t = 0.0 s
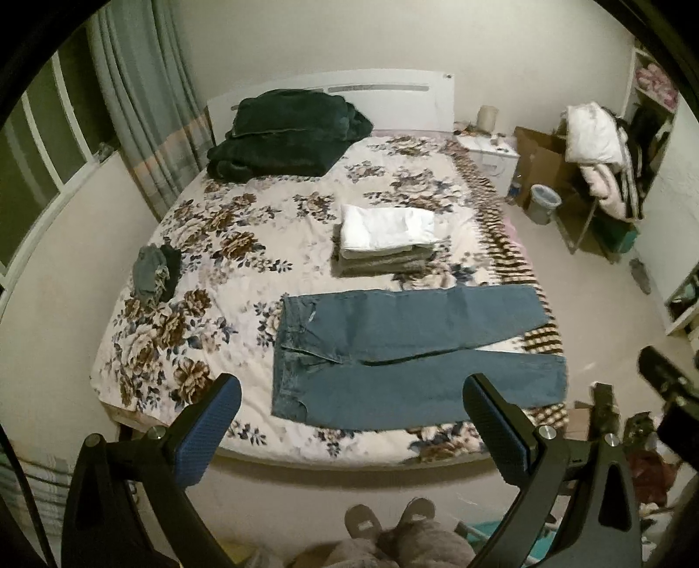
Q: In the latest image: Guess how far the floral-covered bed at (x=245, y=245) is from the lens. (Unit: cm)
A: 99.2
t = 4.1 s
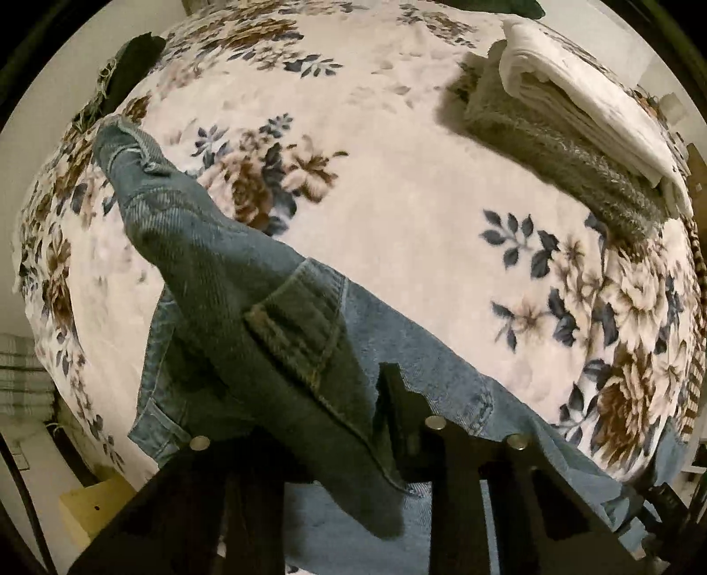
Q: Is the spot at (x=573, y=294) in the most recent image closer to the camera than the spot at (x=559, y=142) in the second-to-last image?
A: yes
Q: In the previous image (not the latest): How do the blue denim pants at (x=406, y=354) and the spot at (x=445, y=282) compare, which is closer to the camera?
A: blue denim pants at (x=406, y=354)
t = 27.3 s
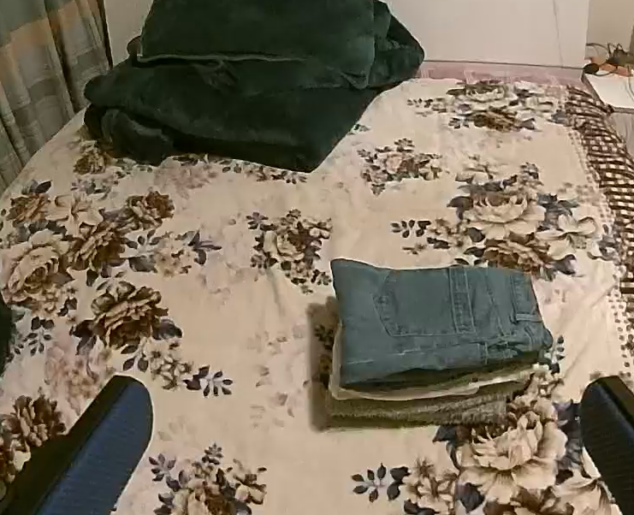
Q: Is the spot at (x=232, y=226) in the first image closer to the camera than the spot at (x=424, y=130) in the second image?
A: no
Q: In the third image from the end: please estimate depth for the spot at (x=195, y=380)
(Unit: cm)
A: 71.6
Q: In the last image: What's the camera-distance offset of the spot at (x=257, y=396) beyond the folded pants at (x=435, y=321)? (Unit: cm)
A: 10.9
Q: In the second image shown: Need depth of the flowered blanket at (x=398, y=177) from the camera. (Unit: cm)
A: 22.6
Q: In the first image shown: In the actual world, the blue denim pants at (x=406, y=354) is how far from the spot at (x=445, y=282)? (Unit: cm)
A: 27.9
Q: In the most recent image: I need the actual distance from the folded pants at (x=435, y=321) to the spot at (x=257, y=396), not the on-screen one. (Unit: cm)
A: 31.4
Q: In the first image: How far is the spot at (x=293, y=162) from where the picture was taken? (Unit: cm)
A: 118.1
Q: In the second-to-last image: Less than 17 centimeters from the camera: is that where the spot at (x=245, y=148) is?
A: no
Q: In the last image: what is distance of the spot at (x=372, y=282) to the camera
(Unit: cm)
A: 78.3
